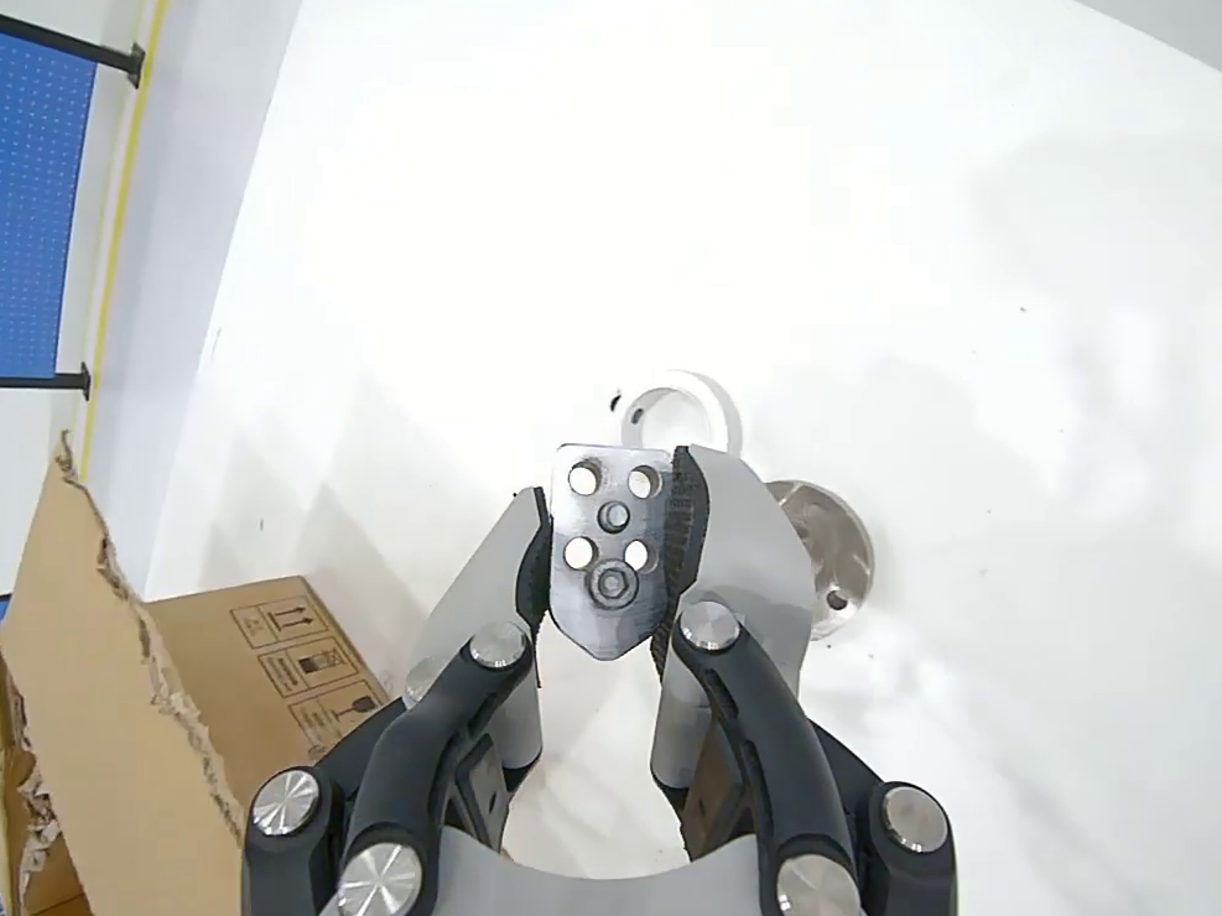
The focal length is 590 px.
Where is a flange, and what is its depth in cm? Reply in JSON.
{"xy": [833, 567], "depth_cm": 19.5}
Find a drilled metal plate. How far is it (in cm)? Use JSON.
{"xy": [607, 552], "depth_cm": 11.3}
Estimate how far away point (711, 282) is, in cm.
21.8
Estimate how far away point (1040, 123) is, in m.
0.156
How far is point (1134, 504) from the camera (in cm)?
15.1
